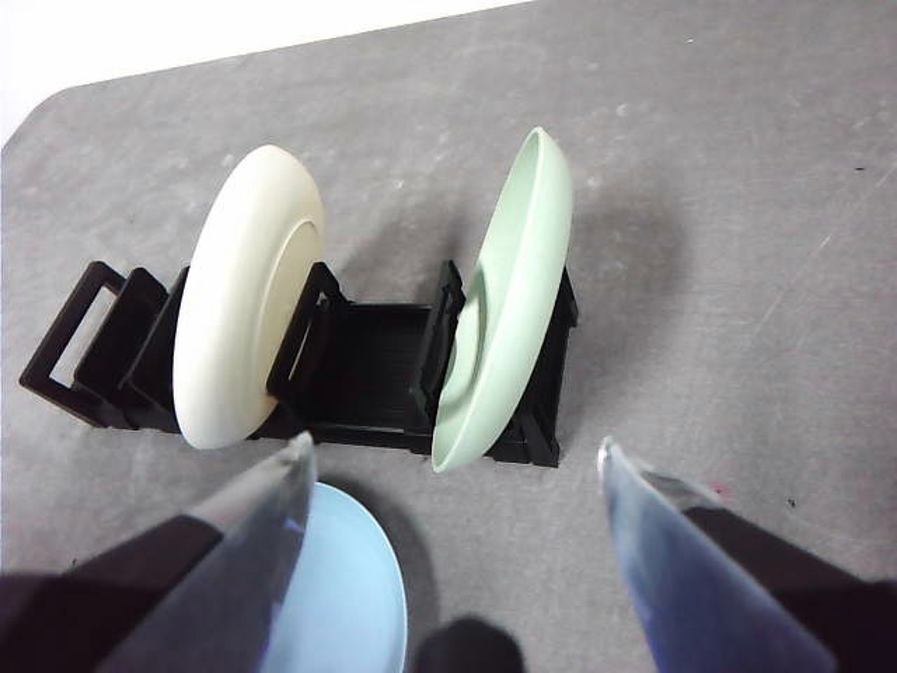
- tool-frame planar TCP move to the blue plate seen at (344, 616): left: 0.07 metres, then down: 0.23 metres
- sideways alignment to the white plate seen at (259, 244): left: 0.11 metres
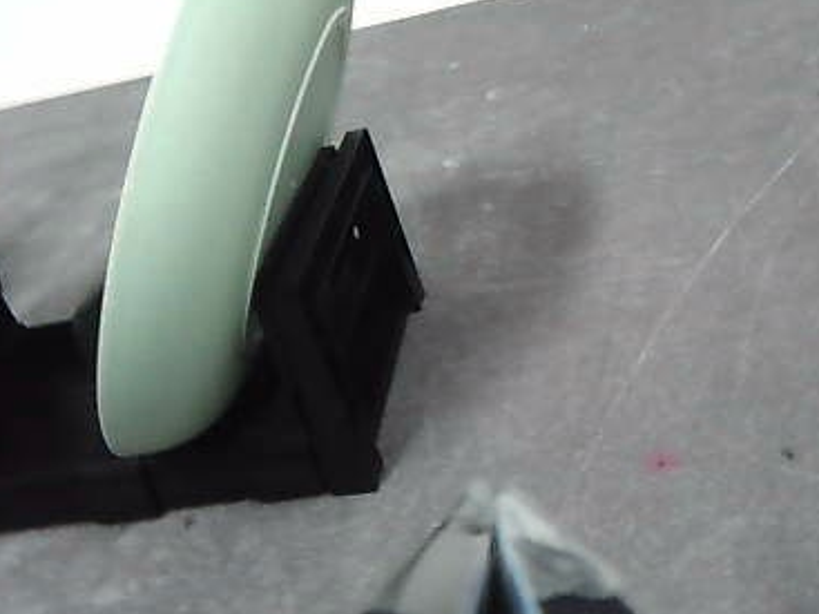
- tool-frame planar TCP move to the green plate seen at (237, 117): left: 0.06 metres, then up: 0.03 metres
